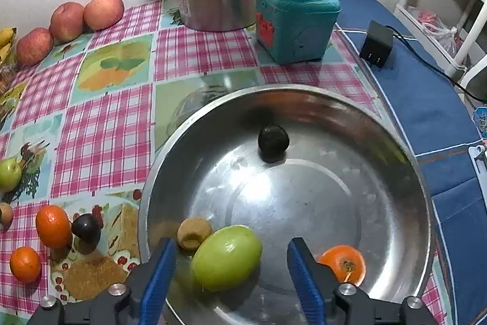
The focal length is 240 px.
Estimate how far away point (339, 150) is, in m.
0.207
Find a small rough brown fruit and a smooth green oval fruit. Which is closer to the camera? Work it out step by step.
Small rough brown fruit: pixel (196, 229), depth ≈ 16.9 cm
Smooth green oval fruit: pixel (229, 254), depth ≈ 14.8 cm
Comparison: 14.8 < 16.9
Closer: smooth green oval fruit
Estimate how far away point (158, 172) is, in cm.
17.5
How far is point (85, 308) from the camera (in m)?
0.066
